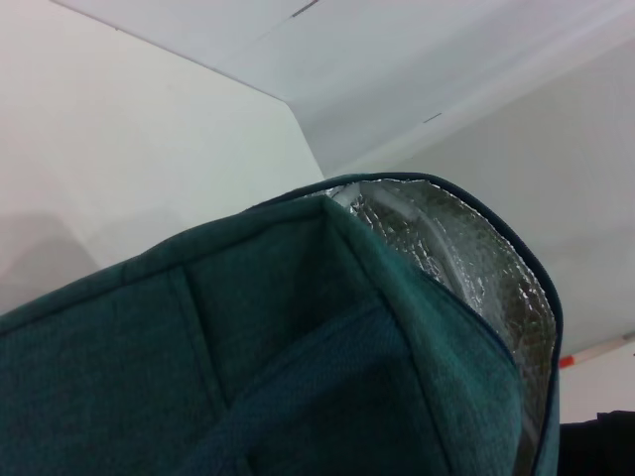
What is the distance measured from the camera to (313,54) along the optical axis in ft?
2.30

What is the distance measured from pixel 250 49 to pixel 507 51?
542 mm

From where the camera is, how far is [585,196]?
1.43 m

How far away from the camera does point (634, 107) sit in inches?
52.68

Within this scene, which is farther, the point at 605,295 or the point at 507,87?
the point at 605,295

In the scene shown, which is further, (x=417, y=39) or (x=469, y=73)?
(x=469, y=73)

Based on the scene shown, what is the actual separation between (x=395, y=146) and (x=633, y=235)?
2.034 ft

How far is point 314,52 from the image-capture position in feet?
2.29

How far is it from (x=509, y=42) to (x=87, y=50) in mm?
721

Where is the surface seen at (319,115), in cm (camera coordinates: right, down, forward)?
(1.3, -19.2, 92.4)

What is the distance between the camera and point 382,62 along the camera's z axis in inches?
32.15

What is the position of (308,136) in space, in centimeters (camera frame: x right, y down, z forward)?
(-0.5, -17.4, 100.1)

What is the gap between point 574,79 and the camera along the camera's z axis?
1.34 meters

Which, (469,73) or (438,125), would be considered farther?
(438,125)

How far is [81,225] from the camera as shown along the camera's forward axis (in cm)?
34.8

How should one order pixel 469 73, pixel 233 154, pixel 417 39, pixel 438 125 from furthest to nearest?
pixel 438 125
pixel 469 73
pixel 417 39
pixel 233 154

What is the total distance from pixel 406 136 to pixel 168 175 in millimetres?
893

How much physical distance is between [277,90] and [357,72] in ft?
0.41

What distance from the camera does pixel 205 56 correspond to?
602 mm

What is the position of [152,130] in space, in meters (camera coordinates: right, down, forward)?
(-0.124, -0.086, 0.472)

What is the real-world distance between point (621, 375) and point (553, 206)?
47.8cm

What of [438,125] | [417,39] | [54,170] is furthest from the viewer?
[438,125]

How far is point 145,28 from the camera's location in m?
0.51
